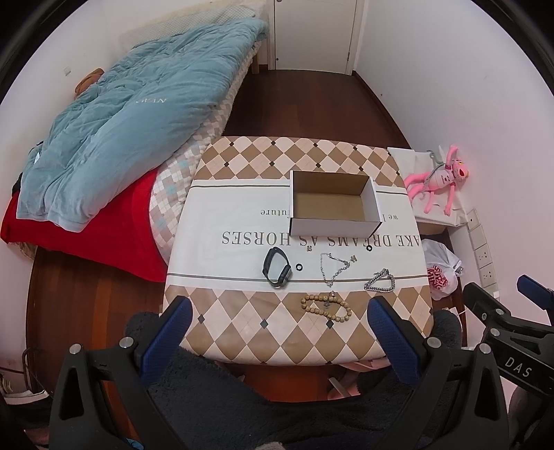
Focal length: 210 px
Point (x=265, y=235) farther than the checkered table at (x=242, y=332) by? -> around 0.086 meters
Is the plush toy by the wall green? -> No, it's pink.
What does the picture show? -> A bedroom seen from above, with a diamond-patterned table holding an open box and some jewelry, a bed beside it, and black gripper parts in the foreground.
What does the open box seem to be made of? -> Cardboard
